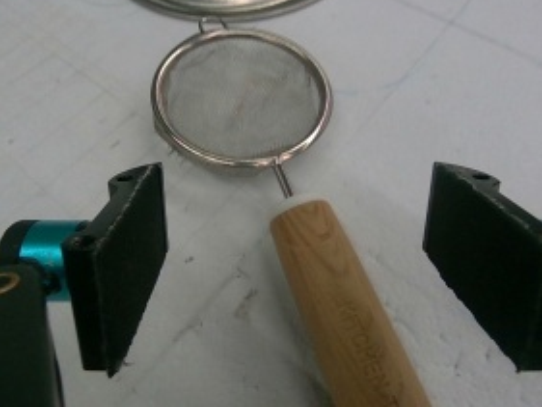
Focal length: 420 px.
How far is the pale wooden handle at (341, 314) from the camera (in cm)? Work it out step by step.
Physical size ≈ 2.1 cm
Endpoints: (310, 331), (377, 297)
Size in the image = √((377 − 310)² + (331 − 297)²) = 75 px
Depth = focal length × physical size ÷ size in the image = 420 × 2.1 ÷ 75 = 11.8 cm
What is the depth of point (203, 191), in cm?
15.5
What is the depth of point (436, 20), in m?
0.20
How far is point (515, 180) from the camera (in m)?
0.15
